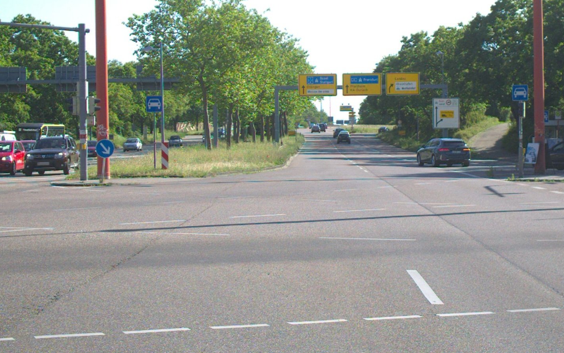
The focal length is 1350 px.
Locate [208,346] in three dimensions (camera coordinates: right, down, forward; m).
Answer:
(-0.56, 1.28, 10.32)

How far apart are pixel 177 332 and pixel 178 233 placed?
34.1 feet

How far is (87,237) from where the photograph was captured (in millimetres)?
20472

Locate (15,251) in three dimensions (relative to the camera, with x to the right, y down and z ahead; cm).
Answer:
(-355, 99, 1808)

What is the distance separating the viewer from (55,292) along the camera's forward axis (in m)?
13.5

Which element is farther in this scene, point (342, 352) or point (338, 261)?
point (338, 261)

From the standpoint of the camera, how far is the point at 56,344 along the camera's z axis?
10353 mm

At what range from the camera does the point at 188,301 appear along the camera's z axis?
42.1ft

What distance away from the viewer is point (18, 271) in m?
15.5

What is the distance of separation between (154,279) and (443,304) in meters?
3.54

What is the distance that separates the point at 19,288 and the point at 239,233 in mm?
7635

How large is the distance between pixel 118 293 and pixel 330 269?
10.5ft

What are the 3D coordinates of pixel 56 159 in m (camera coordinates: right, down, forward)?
(-9.09, -0.66, 54.52)

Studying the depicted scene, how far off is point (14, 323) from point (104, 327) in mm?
849

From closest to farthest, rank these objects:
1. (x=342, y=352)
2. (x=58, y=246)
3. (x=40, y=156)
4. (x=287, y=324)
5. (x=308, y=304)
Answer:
(x=342, y=352) < (x=287, y=324) < (x=308, y=304) < (x=58, y=246) < (x=40, y=156)

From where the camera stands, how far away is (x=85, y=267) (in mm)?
16056

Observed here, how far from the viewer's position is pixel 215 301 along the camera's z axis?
12.8 meters

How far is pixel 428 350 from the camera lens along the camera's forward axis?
1003 centimetres

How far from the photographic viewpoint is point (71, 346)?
409 inches

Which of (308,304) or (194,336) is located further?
(308,304)

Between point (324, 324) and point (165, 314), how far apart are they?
1.46 meters

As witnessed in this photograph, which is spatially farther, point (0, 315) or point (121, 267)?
point (121, 267)

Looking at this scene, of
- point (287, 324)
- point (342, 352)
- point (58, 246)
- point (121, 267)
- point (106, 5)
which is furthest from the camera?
point (106, 5)
